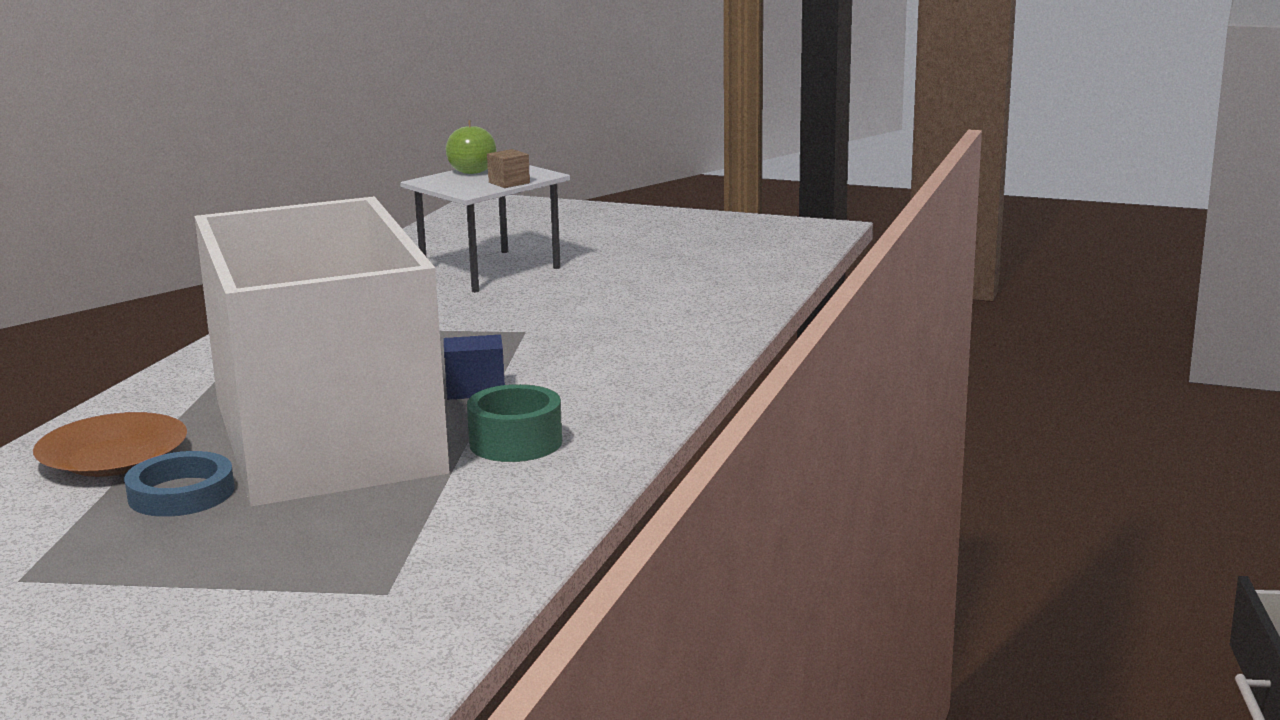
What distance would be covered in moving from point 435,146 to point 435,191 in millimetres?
3415

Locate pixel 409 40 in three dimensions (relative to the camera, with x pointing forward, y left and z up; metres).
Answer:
(5.338, 0.777, 1.077)

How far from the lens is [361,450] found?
62.14 inches

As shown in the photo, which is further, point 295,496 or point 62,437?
point 62,437

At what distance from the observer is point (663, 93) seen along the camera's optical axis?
609.8 centimetres

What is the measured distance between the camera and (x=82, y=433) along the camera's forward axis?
67.22 inches

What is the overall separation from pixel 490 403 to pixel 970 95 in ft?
10.452

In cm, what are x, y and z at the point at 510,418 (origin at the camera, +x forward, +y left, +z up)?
(163.0, 13.3, -6.0)

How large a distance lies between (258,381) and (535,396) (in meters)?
0.316

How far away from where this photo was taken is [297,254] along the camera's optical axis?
1787 mm

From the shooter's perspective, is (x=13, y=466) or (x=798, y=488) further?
(x=13, y=466)

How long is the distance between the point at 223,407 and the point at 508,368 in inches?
13.56

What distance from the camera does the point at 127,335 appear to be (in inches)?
182.67

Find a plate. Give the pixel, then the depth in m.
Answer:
(109, 442), 1.704 m

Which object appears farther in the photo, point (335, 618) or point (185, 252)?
point (185, 252)

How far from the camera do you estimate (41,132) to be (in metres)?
4.645

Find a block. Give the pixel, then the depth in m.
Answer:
[473, 365], 1.799 m

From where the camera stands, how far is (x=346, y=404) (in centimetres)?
155.7

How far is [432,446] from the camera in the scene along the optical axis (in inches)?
63.14
